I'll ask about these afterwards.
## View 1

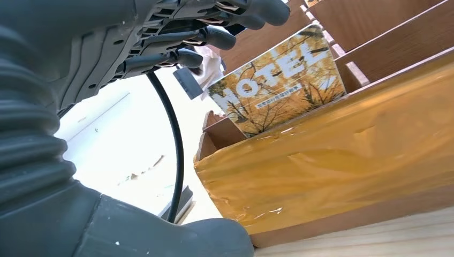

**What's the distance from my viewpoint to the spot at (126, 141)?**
About 21.9 inches

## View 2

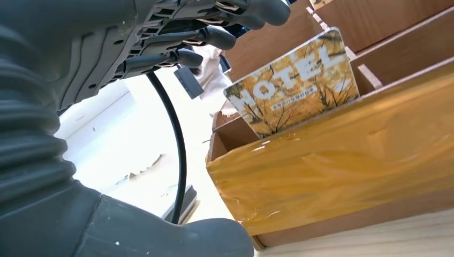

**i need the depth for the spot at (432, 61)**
About 4.6 inches

